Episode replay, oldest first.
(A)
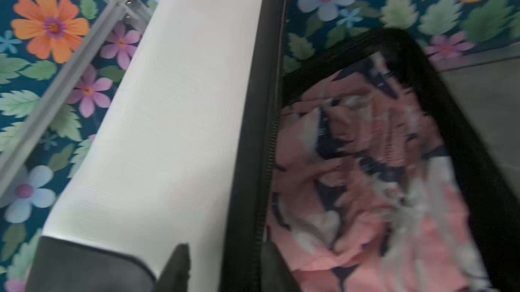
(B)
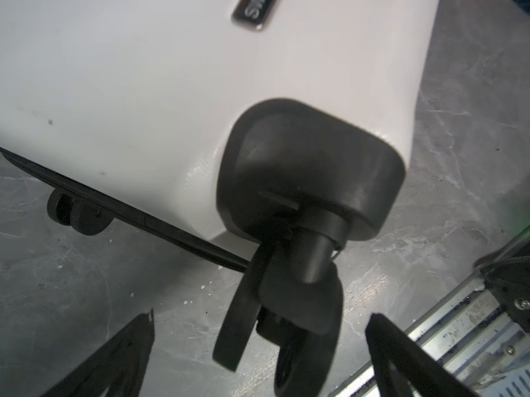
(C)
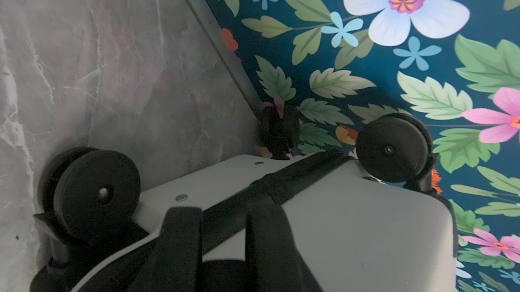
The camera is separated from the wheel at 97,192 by 180 millimetres.
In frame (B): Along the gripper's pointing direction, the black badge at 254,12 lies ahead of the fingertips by 55 millimetres.
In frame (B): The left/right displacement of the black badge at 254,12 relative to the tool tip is 2 millimetres to the left.
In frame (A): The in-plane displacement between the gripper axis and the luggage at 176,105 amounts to 26 millimetres to the left and 32 millimetres up.
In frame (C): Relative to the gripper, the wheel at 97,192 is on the left.
